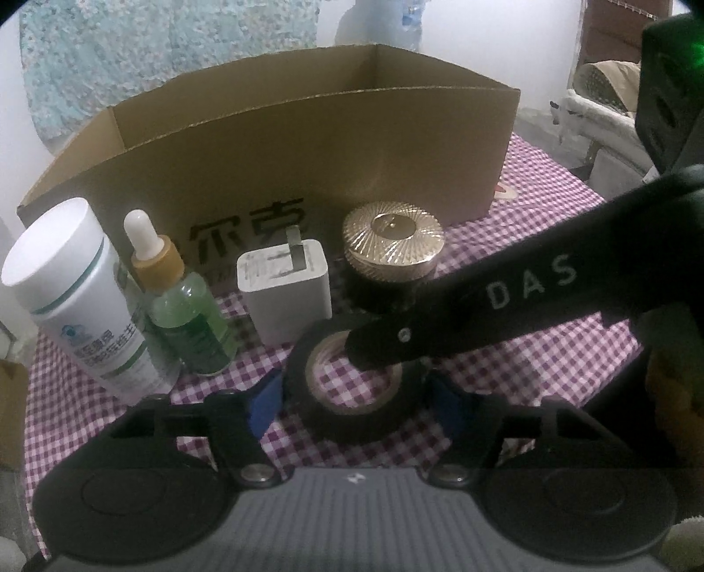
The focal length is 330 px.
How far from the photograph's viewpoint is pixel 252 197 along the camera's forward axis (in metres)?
0.17

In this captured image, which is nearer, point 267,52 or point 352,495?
point 352,495

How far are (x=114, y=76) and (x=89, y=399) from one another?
1.39 m

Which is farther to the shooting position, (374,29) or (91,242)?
(374,29)

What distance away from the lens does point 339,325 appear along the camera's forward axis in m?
0.17

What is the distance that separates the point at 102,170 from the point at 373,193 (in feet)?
0.52

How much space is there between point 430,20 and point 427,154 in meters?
1.76

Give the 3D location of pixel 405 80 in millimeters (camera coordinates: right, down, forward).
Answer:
(53, -227, 285)

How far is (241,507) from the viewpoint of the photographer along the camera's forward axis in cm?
5.1

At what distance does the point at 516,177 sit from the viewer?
1.019ft

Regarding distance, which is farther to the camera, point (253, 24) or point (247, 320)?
point (253, 24)

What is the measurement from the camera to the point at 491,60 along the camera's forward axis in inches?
61.24

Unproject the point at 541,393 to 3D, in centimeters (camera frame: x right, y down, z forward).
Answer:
(10.6, 5.3, 16.1)

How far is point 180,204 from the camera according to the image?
0.490 ft

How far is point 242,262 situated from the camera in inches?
6.25

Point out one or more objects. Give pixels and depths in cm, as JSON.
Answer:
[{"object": "black tape roll", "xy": [352, 413], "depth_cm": 14.1}, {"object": "white bottle", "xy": [75, 290], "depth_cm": 8.9}, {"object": "purple checked cloth", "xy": [550, 361], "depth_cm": 17.3}, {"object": "gold-lidded jar", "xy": [391, 246], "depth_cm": 17.2}, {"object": "open cardboard box", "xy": [308, 149], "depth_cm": 16.0}, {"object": "white charger plug", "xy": [286, 290], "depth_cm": 15.4}]

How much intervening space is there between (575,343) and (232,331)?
0.21 metres

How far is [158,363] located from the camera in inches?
5.55
